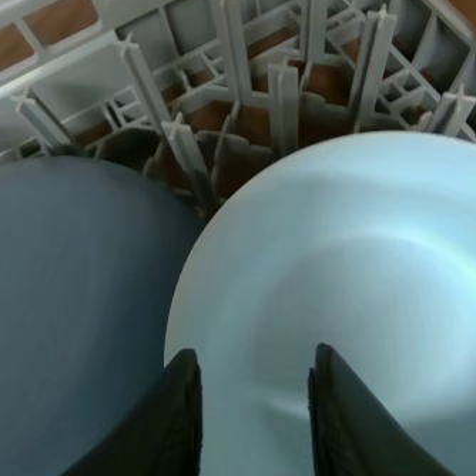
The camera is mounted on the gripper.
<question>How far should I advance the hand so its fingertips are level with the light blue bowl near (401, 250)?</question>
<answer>1.8 in</answer>
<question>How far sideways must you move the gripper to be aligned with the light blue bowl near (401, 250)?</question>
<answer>right 1.8 in</answer>
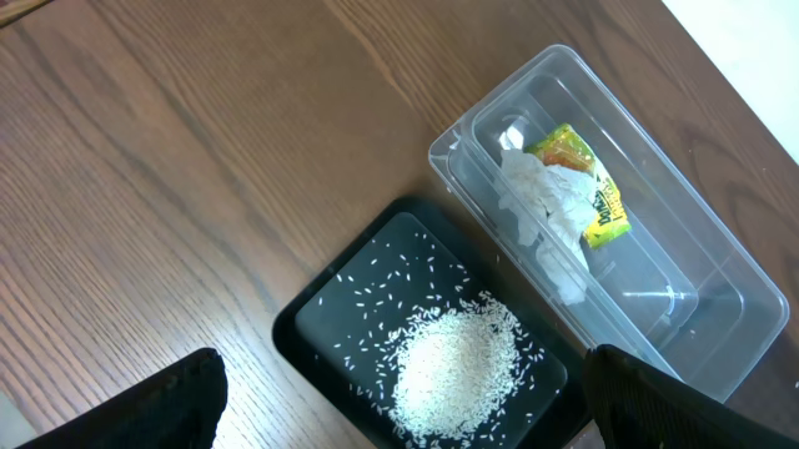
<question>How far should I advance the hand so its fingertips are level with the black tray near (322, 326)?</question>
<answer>9.3 in</answer>
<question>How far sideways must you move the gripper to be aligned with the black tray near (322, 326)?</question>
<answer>left 3.0 in</answer>
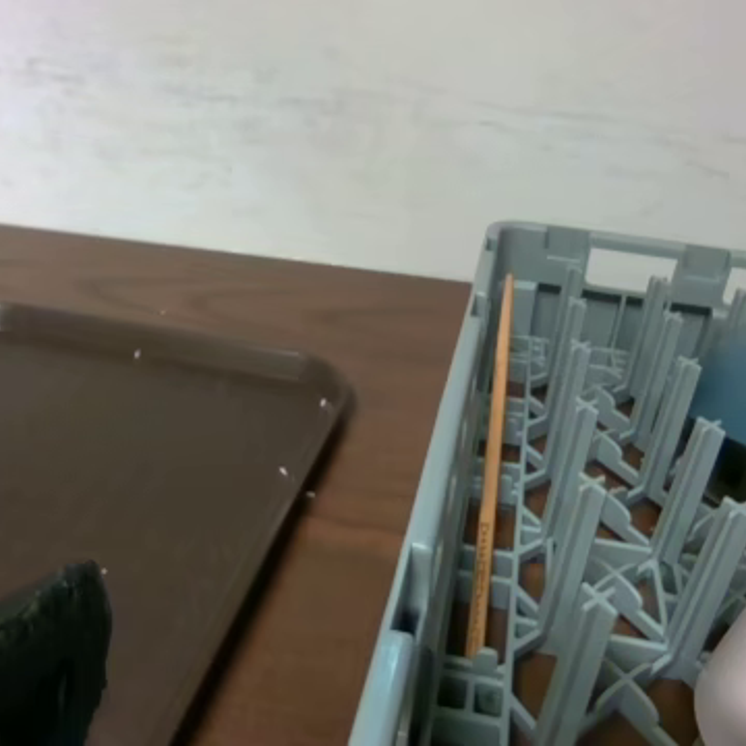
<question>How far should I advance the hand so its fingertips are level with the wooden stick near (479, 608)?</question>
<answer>5.6 in</answer>
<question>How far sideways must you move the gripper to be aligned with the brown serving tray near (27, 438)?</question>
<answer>left 8.8 in</answer>
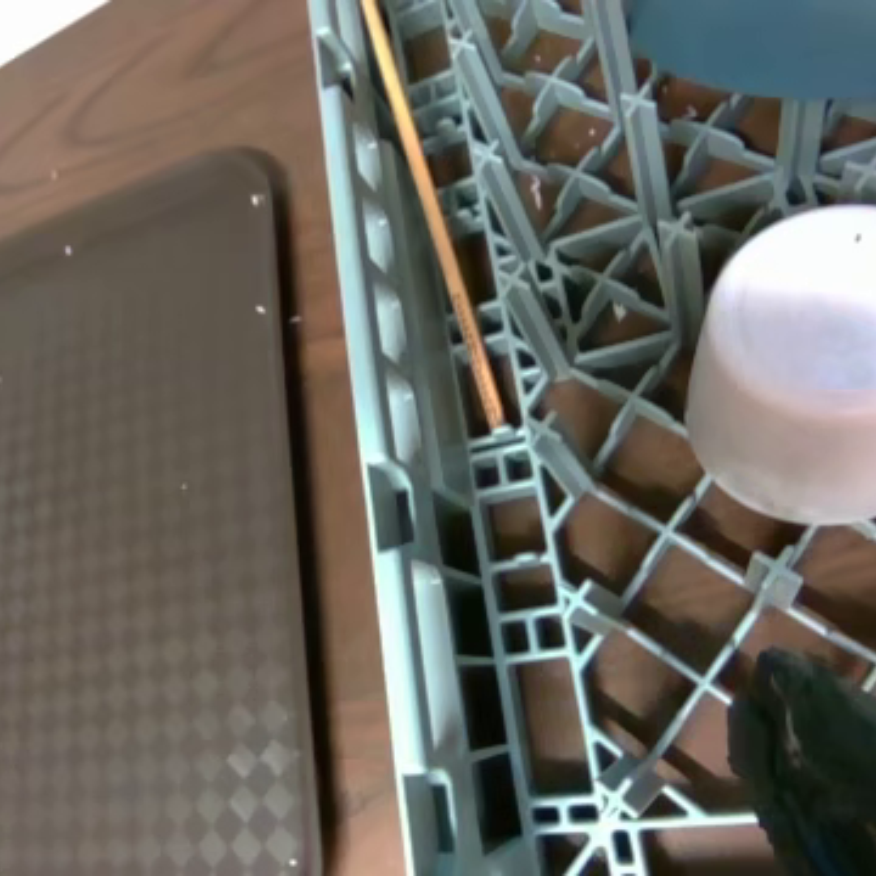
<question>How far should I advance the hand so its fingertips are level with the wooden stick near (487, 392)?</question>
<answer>9.6 in</answer>
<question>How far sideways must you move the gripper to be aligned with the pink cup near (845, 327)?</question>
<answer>right 4.7 in</answer>
